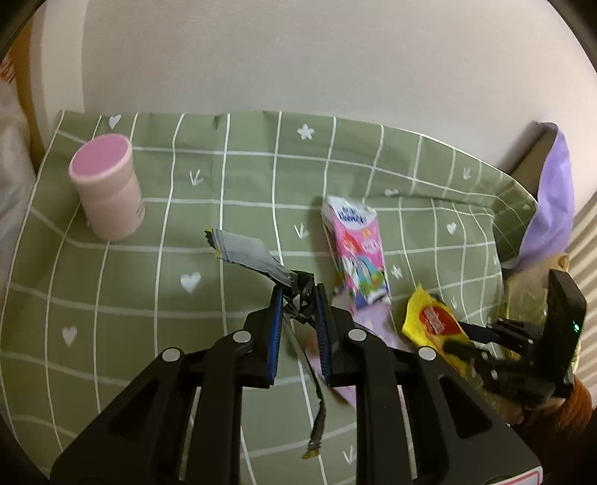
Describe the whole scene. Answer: A black gripper reaches in from the bottom of the view, pinching a crumpled, shiny dark strip over a green cloth with white grid lines, hearts and flowers. A pink cylindrical container, a colorful pink packet and a yellow wrapper with a red patch lie on the cloth. Another black gripper-like device is at the right, and a plain pale surface is behind the cloth.
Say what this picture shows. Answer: A black robotic gripper holds a crumpled dark strip above a green checked cloth with a few small items on it.
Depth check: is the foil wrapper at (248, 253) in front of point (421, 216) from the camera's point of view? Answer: Yes.
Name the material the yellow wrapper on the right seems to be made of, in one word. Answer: Plastic
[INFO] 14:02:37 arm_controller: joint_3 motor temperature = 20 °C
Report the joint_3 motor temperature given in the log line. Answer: 20 °C
